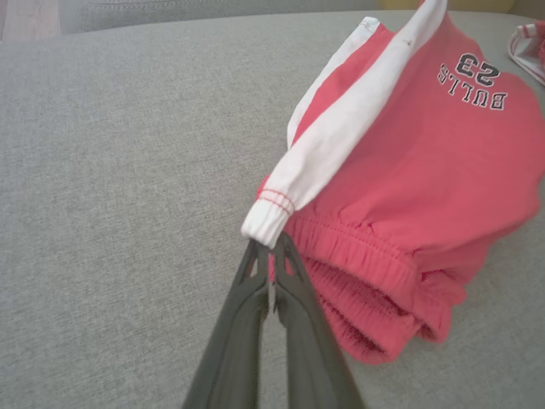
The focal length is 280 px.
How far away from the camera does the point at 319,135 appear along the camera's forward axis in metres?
0.111

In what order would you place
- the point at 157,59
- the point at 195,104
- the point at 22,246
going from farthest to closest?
the point at 157,59
the point at 195,104
the point at 22,246

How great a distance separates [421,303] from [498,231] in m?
0.055

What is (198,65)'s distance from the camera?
9.37 inches

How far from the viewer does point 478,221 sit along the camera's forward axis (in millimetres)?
132

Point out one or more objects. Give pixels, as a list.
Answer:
- gathered elastic band (355,262)

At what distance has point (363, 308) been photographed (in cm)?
11.9

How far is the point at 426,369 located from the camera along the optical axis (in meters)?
0.140

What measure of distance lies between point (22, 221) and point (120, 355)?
0.095 meters

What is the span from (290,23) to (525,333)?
34.2cm

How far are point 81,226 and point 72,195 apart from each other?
2.3 cm

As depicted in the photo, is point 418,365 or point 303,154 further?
point 418,365

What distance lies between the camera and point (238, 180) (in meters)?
0.176

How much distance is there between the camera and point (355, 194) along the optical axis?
12.5 centimetres

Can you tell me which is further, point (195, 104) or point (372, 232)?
point (195, 104)

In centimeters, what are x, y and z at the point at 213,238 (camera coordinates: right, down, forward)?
(-3.3, 1.9, 15.5)

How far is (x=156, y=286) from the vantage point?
138mm

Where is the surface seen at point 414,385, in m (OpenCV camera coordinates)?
(0.073, 0.093, 0.135)
